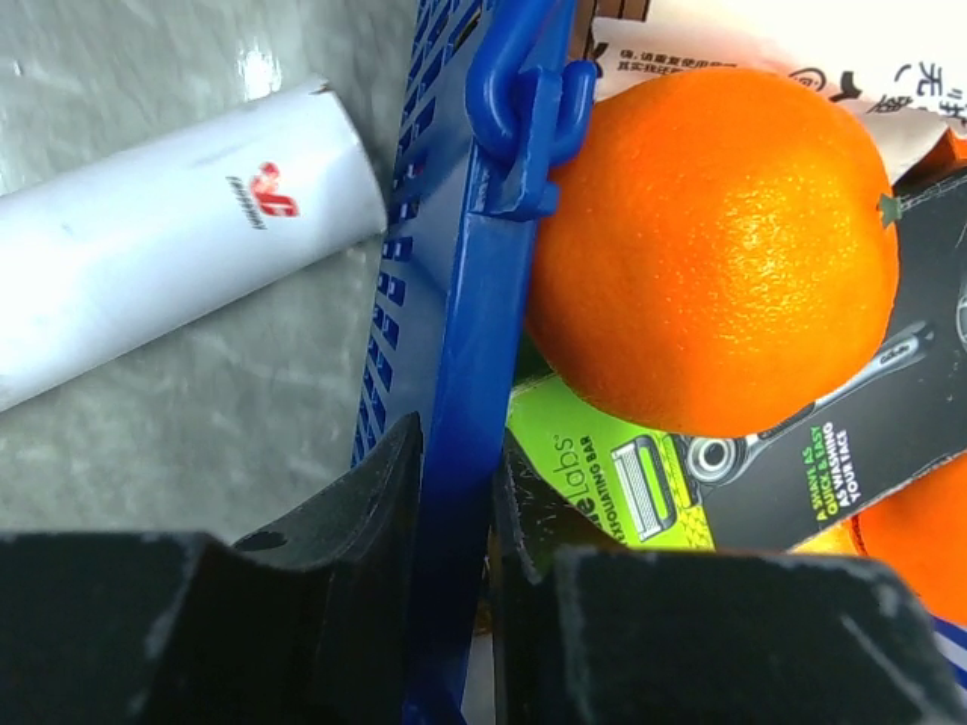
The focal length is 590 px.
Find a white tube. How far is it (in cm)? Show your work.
Location: (139, 242)
Endpoints: (122, 152), (199, 316)
Apparent size = √((199 - 122)² + (316 - 152)²) = 181 px
Actual size ≈ 6.2 cm
Distance = focal length × actual size / apparent size = 590 × 6.2 / 181 = 20.2 cm
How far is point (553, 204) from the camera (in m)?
0.103
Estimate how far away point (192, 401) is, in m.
0.280
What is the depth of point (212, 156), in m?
0.207
